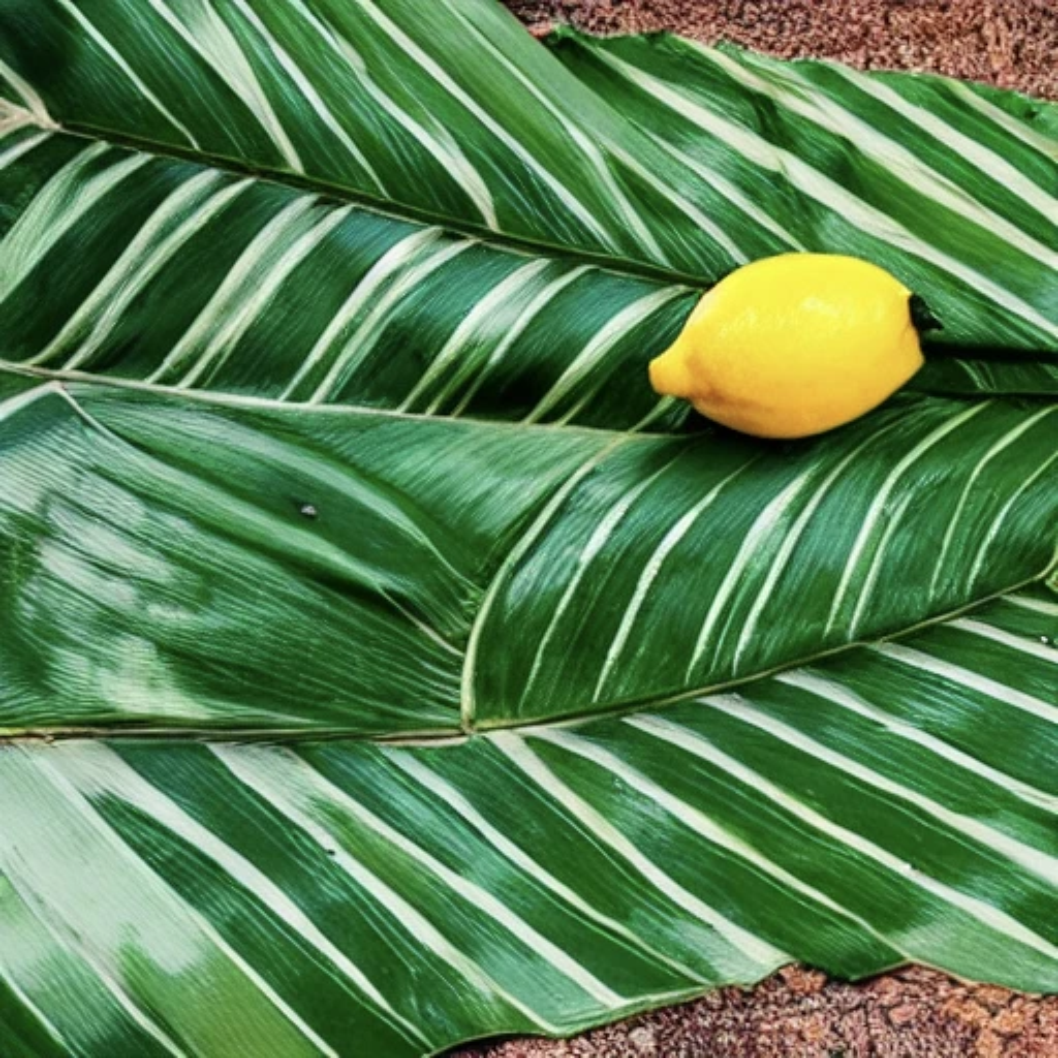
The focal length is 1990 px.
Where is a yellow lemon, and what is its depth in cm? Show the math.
Location: (796, 346)
Edges: (651, 377), (928, 315)
Apparent size = √((928 − 651)² + (377 − 315)²) = 284 px
Physical size ≈ 9.0 cm
Distance = focal length × physical size ÷ apparent size = 1990 × 9.0 ÷ 284 = 63.1 cm
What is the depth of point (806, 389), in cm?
63.4
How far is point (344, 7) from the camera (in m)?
0.673
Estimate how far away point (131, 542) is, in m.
0.654
